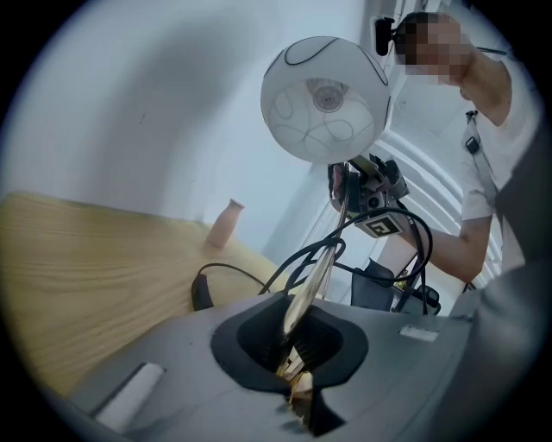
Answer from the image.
Input: How far is the spot at pixel (x=351, y=246) from where the picture was taken?
Output: 49.5 inches
Input: Ranking the spot at pixel (x=279, y=183) and the spot at pixel (x=207, y=162) by distance from the camera, which comes out farther?
Output: The spot at pixel (x=279, y=183)
Input: Estimate how far from the lens the spot at pixel (x=210, y=236) is.
Output: 12.9 inches
